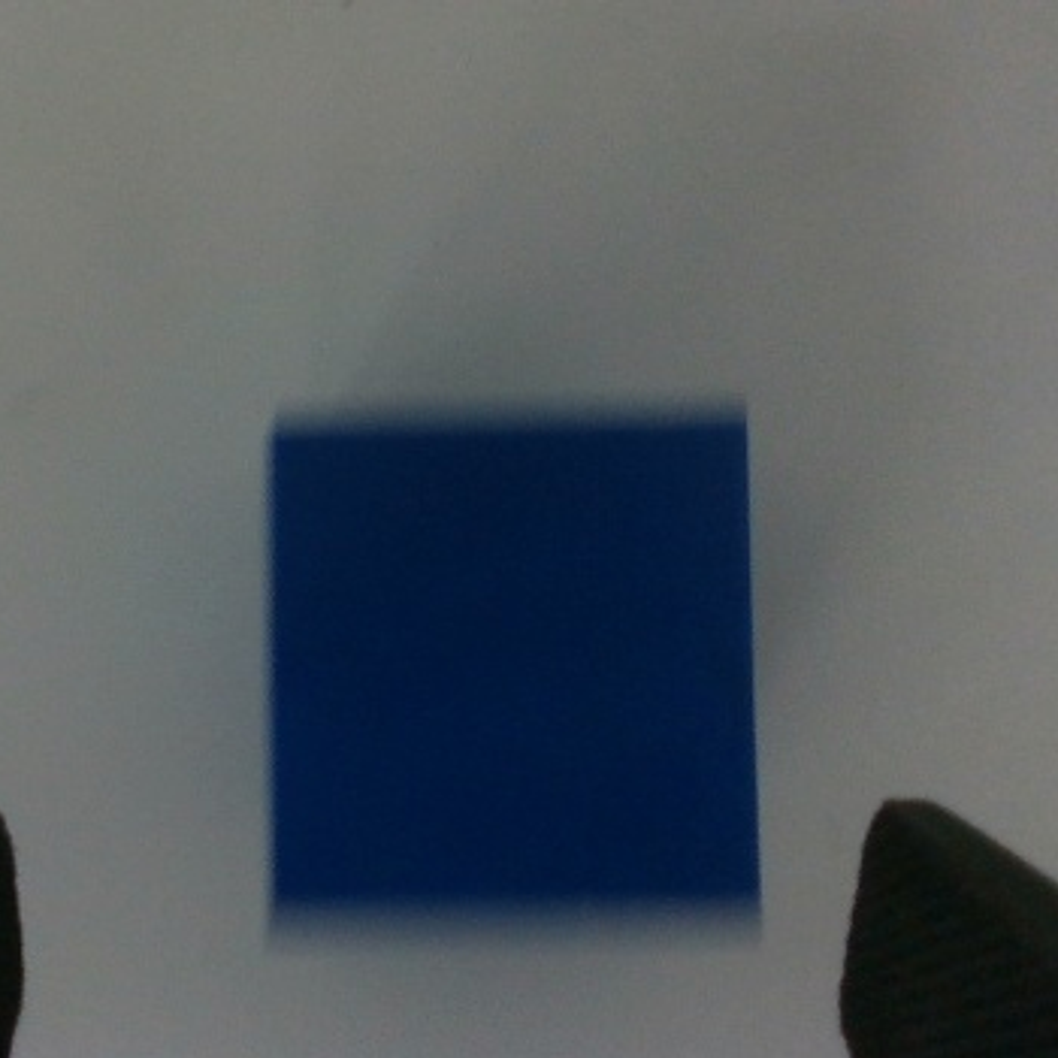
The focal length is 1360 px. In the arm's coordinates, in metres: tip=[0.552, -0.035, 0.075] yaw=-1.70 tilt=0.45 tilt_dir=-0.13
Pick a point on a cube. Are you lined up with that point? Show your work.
Cube: pixel (515, 666)
Where the gripper would land: (413, 890)
Error right in the picture ≈ 0.010 m
Error up in the picture ≈ 0.022 m
Picture right, in the arm's axes = (cos(yaw), sin(yaw)) = (cos(-1.70), sin(-1.70)) = (-0.129, -0.992)
Picture up, in the arm's axes = (-sin(yaw), cos(yaw)) = (0.992, -0.129)
Move = error right × picture right + error up × picture up = 0.010 × (-0.129, -0.992) + 0.022 × (0.992, -0.129) = (0.021, -0.013) m
New position = tip + move = (0.552, -0.035) + (0.021, -0.013) = (0.573, -0.048) m
Distance to move = √(0.021² + (-0.013)²) = 0.025 m
Lined up (within 0.02 m)? 0.025 ≥ 0.02, so no
